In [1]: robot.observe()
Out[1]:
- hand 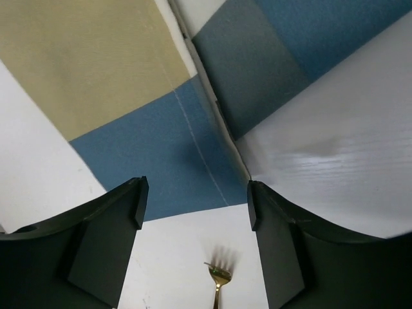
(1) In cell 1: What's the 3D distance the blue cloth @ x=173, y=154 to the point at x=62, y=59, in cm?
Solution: Around 11.1 cm.
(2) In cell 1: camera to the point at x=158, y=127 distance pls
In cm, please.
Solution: 18.2 cm or so.
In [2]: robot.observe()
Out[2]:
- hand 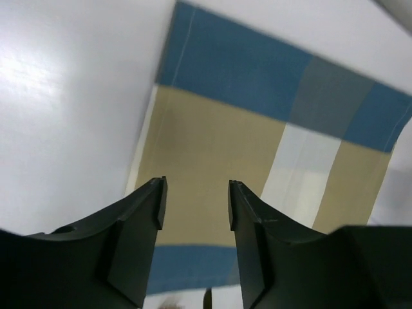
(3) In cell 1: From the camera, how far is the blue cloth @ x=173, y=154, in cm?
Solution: It's about 19.0 cm away.
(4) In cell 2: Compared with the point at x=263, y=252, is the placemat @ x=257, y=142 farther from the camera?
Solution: yes
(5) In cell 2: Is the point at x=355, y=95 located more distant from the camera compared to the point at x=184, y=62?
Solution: yes
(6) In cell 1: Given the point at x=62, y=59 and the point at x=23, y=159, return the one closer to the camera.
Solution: The point at x=62, y=59 is nearer the lens.
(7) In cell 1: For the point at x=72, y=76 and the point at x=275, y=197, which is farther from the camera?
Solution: The point at x=72, y=76 is further away.
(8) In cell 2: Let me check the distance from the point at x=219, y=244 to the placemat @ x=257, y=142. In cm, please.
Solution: roughly 16.2 cm
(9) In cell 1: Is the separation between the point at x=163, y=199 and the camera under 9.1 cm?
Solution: no
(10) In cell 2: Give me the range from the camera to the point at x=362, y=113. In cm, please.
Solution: Maybe 41.8 cm.
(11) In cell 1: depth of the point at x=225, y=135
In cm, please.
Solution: It's 16.5 cm away.
